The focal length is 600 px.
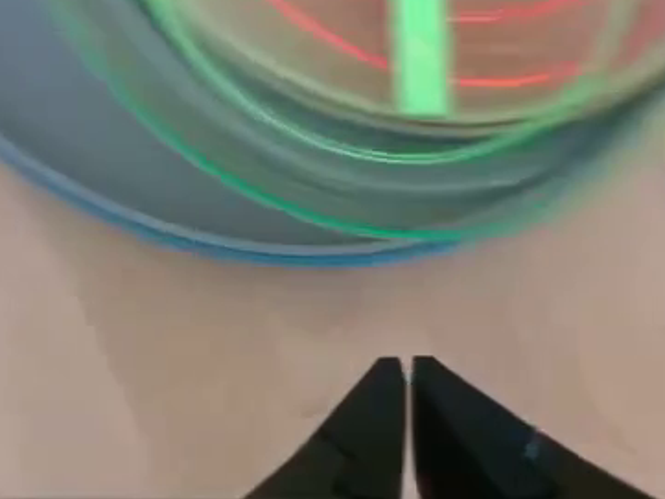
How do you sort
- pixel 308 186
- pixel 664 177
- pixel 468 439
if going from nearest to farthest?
pixel 468 439, pixel 308 186, pixel 664 177

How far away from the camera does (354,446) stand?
0.069 meters

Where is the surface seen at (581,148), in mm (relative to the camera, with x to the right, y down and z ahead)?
(74, -30, 176)

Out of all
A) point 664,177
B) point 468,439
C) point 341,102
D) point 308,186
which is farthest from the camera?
point 664,177

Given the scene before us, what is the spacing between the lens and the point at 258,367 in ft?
0.603

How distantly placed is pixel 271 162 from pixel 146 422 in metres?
0.087

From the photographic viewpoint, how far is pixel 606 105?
0.150 m

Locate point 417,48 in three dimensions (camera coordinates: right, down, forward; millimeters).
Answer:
(21, -49, 147)

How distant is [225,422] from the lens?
18.3cm

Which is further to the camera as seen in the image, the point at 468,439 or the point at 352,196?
the point at 352,196

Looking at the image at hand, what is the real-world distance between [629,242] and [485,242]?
0.052 metres

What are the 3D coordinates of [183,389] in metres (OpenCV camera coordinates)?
(-0.045, 0.043, 0.181)

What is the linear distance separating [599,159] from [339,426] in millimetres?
142

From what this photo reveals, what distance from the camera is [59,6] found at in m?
0.162

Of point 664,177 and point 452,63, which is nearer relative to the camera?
point 452,63

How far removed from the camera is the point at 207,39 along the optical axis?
14.0 centimetres

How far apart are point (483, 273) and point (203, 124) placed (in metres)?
0.098

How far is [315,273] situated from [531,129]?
7.5 cm

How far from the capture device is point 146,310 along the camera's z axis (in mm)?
178

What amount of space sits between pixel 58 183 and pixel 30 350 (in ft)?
0.175

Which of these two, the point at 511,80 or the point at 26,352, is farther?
the point at 26,352

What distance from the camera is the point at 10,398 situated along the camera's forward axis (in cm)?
17.4

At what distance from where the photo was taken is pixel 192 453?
0.182 metres
